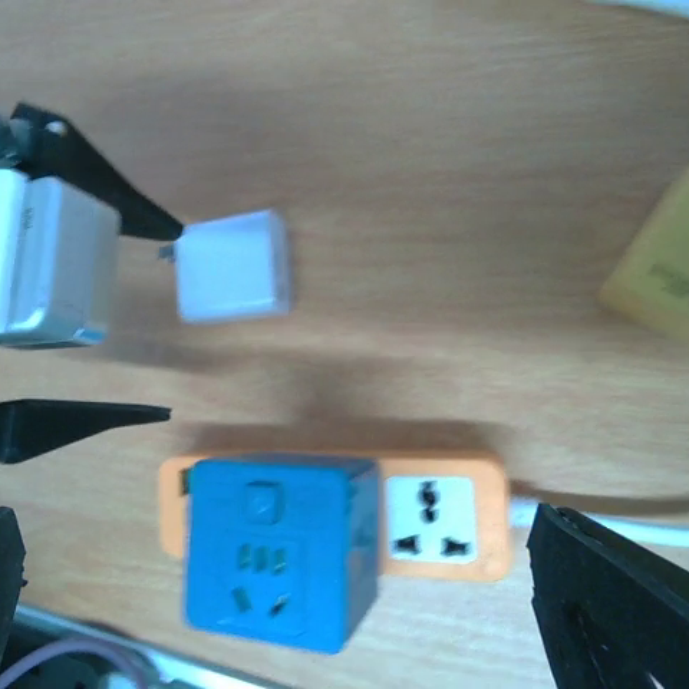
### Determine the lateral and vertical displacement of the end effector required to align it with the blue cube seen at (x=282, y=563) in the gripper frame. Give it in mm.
Move the gripper 3 millimeters to the right and 77 millimeters down.

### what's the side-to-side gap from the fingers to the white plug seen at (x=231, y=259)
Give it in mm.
21 millimeters to the left, roughly.

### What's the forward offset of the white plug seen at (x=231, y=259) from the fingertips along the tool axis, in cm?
Close to 19 centimeters.

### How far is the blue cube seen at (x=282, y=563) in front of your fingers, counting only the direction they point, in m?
0.07 meters forward.

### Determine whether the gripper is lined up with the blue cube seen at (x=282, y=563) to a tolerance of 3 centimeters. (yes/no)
No.

